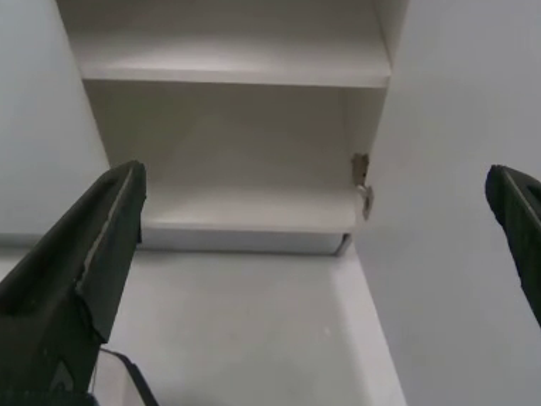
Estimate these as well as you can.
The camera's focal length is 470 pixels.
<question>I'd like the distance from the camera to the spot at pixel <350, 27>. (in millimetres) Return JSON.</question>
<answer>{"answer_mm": 608}</answer>
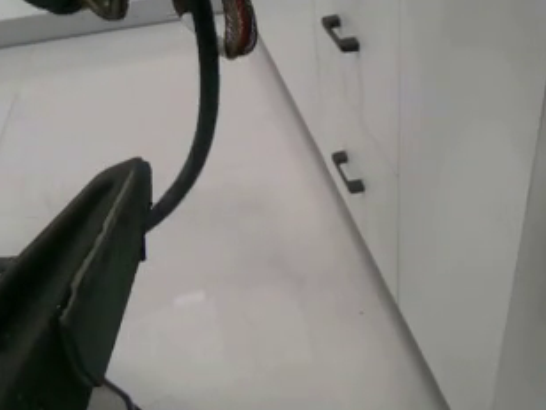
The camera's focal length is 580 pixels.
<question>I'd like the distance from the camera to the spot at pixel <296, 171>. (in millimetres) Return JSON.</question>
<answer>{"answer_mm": 1224}</answer>
